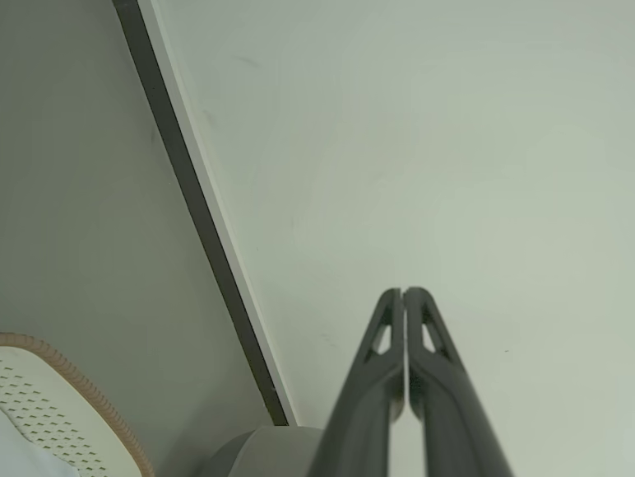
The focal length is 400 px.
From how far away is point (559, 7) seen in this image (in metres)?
0.533

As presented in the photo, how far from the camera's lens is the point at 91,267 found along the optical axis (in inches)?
24.72

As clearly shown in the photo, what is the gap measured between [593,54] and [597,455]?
931mm

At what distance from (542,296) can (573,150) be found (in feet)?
0.947

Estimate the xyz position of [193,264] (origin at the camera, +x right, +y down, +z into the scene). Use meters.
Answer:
(-0.238, 0.052, 0.844)

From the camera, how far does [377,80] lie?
648 mm

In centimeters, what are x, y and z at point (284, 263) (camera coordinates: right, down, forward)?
(-6.5, 5.2, 84.6)

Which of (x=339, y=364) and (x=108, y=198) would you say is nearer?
(x=108, y=198)

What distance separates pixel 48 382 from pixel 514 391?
0.847m

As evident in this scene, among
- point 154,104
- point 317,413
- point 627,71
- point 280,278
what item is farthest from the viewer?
point 317,413

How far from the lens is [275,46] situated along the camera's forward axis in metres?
0.672

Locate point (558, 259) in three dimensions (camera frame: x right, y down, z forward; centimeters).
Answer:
(45.1, 3.6, 68.2)

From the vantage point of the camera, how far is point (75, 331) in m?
0.589

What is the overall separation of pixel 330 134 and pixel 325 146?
0.072ft

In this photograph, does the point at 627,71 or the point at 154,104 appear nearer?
the point at 627,71

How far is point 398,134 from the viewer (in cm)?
67.4

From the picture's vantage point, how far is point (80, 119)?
636 millimetres

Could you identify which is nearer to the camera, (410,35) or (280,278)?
(410,35)

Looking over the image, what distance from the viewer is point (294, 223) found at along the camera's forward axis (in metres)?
0.800

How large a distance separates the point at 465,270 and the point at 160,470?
0.642 meters

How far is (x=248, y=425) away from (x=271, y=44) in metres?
0.813

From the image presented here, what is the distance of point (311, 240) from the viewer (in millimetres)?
807

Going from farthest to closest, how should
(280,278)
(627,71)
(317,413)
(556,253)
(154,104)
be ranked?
(317,413) → (280,278) → (154,104) → (556,253) → (627,71)
